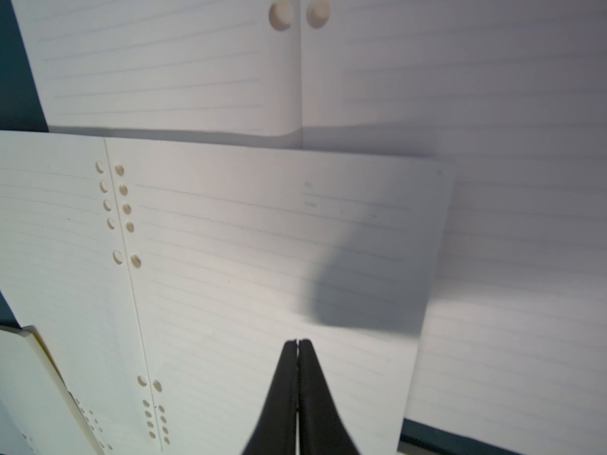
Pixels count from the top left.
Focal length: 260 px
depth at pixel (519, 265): 88 mm
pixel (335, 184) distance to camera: 94 mm
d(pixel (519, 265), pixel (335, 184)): 65 mm
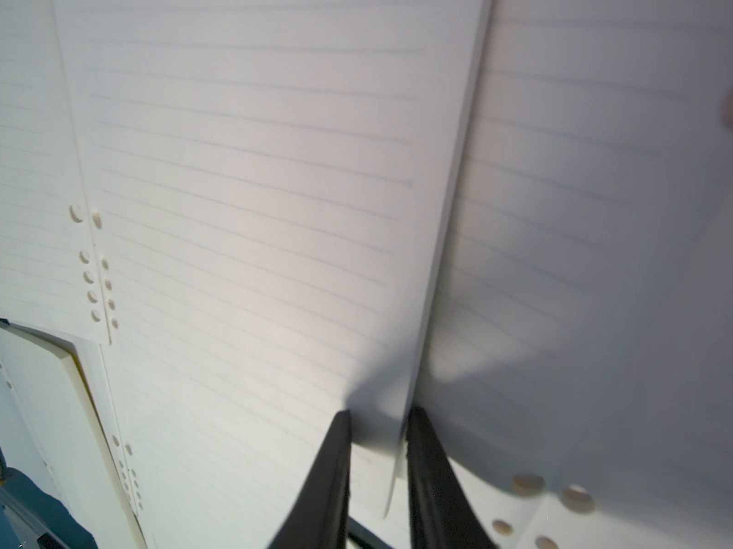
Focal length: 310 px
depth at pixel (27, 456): 335 mm
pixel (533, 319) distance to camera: 71 mm
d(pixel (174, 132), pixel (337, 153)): 59 mm
